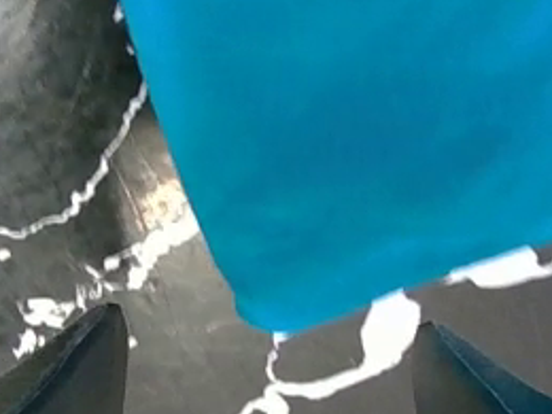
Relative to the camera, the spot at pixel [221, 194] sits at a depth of 14 cm.
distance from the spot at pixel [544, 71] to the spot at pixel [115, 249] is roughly 8 cm
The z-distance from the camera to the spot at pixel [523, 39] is 13 cm.
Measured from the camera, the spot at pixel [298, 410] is 19 cm away.
